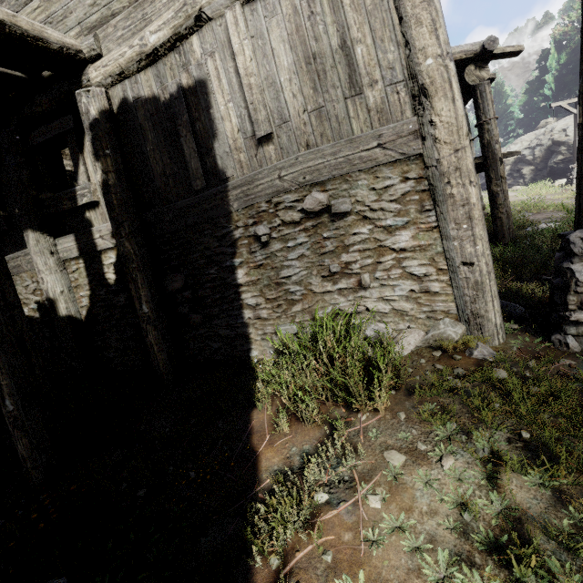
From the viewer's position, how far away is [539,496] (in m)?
1.93

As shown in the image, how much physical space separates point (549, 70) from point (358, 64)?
139 feet

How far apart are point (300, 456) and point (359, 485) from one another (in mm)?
649

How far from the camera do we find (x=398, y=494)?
6.98 ft

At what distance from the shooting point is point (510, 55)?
7582mm

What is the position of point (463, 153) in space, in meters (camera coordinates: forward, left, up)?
(3.31, -1.95, 1.57)

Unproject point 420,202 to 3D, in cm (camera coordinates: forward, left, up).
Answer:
(363, -161, 111)

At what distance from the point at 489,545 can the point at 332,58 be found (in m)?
4.77

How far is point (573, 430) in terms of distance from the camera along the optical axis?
87.9 inches

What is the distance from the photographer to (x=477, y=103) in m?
7.32

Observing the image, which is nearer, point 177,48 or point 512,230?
point 177,48

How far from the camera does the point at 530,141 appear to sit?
24.7m

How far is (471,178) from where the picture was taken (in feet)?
11.0

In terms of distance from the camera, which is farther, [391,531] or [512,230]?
[512,230]

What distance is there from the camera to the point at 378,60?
136 inches

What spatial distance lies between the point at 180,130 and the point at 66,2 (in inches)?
115

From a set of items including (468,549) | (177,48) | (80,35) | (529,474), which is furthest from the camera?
(80,35)

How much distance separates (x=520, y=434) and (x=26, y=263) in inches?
326

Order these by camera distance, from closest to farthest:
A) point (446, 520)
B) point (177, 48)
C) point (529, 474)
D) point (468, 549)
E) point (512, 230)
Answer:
point (468, 549), point (446, 520), point (529, 474), point (177, 48), point (512, 230)

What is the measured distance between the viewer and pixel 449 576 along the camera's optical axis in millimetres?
1616

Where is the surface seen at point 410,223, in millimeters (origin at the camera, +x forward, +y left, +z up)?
(3709, -1513, 863)

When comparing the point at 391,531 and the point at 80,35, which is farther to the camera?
the point at 80,35

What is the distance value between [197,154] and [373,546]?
481 centimetres
